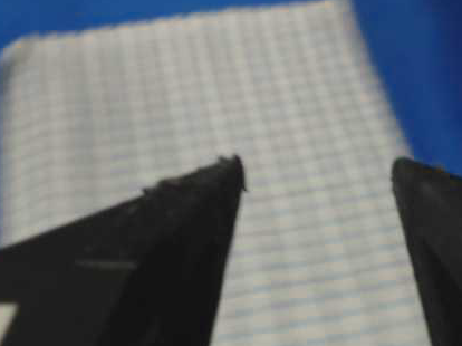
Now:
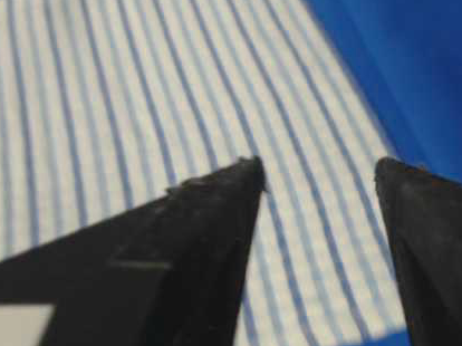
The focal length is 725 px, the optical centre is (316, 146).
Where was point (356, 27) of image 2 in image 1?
[432, 115]
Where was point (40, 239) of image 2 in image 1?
hidden
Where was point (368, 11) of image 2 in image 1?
[445, 98]
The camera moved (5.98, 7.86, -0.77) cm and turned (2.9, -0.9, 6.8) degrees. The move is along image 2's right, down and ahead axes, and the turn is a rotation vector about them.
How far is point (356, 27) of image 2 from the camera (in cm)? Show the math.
Match in image 1: (432, 115)
Lens distortion: small
Corrected for the turn = (432, 115) rotated by (-2.9, 0.9, -6.8) degrees = (441, 137)
Disparity in y = 137 - 27 = 110 px
Pixels from centre = 137 - 146 = -9 px
Depth = (focal length × move down - pixels from centre × move ahead) / disparity = (725 × 7.86 - (-9) × (-0.77)) / 110 = (5698.5 - 6.93) / 110 = 5691.57 / 110 = 51.7 cm
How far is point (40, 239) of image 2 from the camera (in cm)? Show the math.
Match in image 1: hidden, so can't triangulate
Depth by eye ≈ 40.1 cm
